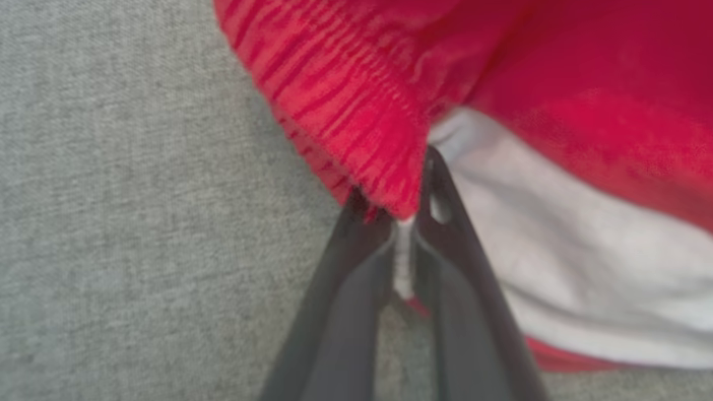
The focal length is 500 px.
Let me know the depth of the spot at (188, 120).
11.2 centimetres.
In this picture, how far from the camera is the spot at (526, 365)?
6.4 centimetres.
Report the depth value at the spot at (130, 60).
11.7 centimetres.
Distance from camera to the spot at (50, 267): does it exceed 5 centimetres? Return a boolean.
True
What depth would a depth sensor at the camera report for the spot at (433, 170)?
9.4 centimetres.
